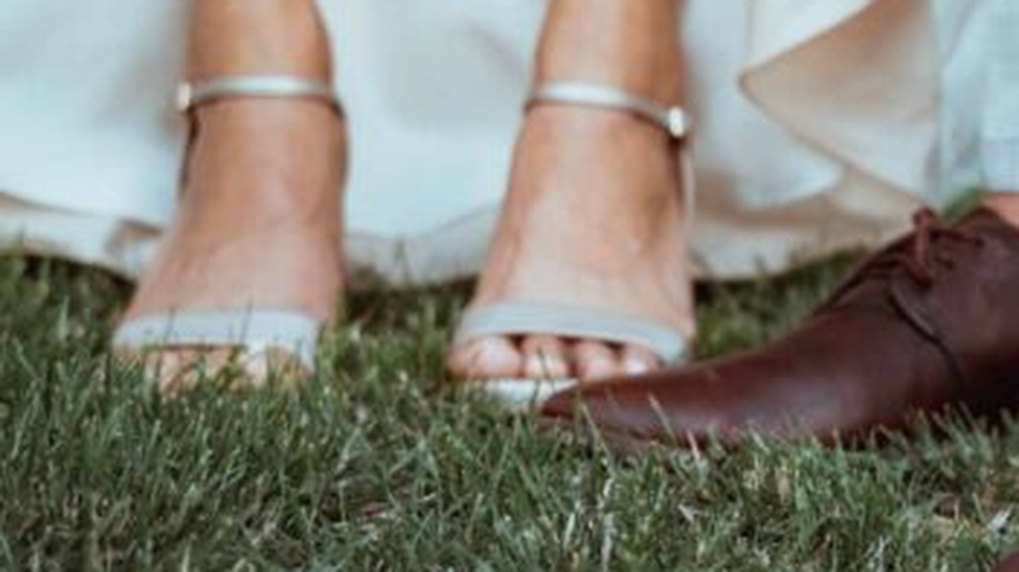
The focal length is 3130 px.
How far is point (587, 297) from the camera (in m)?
1.205
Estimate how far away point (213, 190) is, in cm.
124.3
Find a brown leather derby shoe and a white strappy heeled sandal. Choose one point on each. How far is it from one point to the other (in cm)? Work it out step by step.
Brown leather derby shoe: pixel (950, 349), depth ≈ 112.6 cm
White strappy heeled sandal: pixel (582, 315), depth ≈ 119.4 cm
Gap across the image ≈ 14.1 cm
Depth gap = 119.4 - 112.6 = 6.8 cm
Straight-line distance = sqrt(gap across the image^2 + depth gap^2) = sqrt(14.1^2 + 6.8^2) = 15.7 cm
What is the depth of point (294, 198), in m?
1.244
